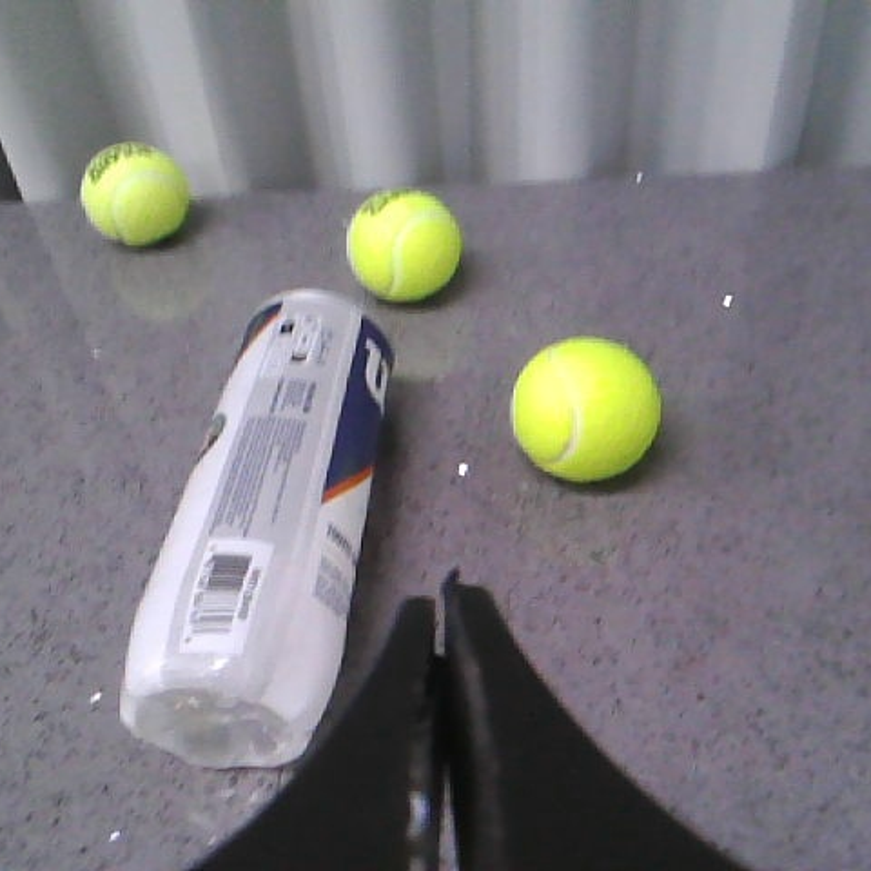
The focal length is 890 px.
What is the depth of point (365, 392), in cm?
39.9
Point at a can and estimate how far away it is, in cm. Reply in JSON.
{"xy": [240, 626], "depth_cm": 28.8}
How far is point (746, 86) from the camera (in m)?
0.619
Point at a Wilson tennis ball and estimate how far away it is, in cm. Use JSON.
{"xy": [135, 191], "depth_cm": 57.6}
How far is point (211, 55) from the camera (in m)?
0.605
